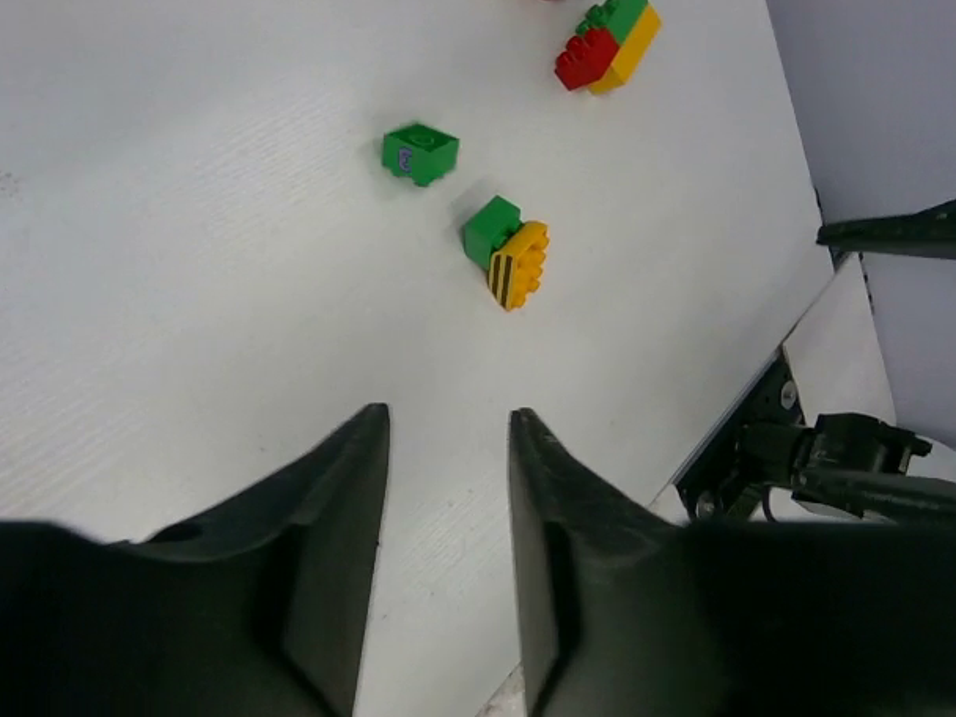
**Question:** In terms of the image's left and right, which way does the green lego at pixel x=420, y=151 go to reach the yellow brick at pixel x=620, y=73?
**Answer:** Right.

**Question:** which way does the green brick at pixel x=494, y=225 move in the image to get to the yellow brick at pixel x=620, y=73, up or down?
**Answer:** Up.

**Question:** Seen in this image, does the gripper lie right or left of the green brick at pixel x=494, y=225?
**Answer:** Left.

